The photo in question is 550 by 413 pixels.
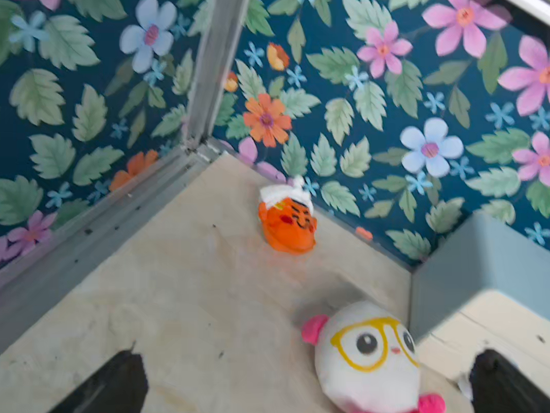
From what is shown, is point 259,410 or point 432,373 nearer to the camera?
point 259,410

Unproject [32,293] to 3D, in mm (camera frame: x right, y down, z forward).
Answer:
(-246, 80, 399)

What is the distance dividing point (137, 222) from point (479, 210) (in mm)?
478

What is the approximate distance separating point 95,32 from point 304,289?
0.37 meters

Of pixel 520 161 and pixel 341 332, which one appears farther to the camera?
pixel 520 161

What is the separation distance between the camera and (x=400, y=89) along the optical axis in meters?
0.44

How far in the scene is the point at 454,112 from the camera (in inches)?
16.77

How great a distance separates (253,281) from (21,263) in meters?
0.26

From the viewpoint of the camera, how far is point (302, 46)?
0.47m

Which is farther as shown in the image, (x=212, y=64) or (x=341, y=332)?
(x=212, y=64)

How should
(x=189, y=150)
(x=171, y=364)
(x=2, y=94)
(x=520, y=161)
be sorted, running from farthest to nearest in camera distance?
(x=189, y=150) > (x=520, y=161) > (x=171, y=364) > (x=2, y=94)

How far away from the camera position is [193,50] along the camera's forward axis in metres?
0.51

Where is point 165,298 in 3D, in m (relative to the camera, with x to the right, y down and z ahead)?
(-0.119, 0.094, 0.418)

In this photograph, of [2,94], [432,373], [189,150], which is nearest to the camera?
[2,94]

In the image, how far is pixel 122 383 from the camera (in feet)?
0.31

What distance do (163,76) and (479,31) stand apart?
1.357 ft

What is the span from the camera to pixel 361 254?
1.879 feet

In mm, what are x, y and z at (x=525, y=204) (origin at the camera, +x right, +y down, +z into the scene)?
(354, -2, 451)

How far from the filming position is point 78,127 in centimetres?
41.2

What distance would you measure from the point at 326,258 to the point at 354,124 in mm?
197

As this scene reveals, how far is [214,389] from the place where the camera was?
0.38 metres

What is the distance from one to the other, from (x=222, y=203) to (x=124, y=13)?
26.6 cm

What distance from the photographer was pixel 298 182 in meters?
0.59
